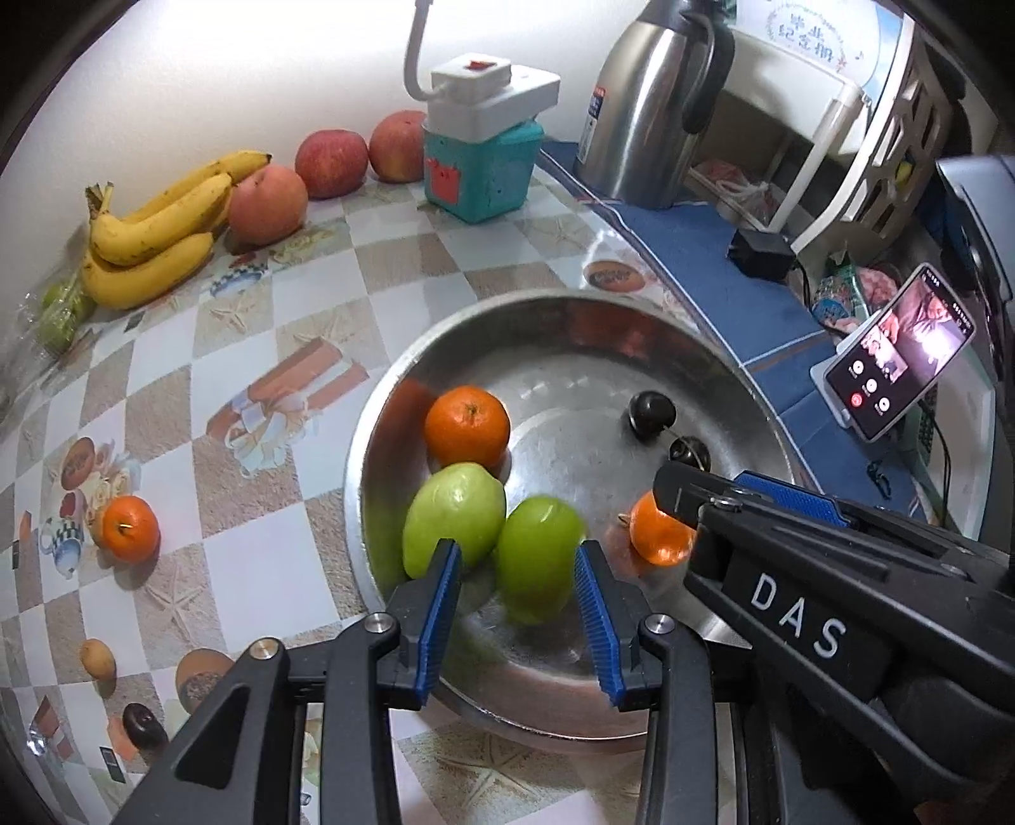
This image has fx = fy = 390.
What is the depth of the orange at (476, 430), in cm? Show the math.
Real size ~ 4.0 cm
Opposite edges: (423, 423), (510, 435)
Size in the image = sqrt((510 - 423)**2 + (435 - 423)**2) = 88 px
Distance from the camera = focal length * real size / size in the image = 390 * 4.0 / 88 = 17.7 cm
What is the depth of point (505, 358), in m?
0.215
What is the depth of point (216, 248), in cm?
24.9
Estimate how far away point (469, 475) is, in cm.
15.9
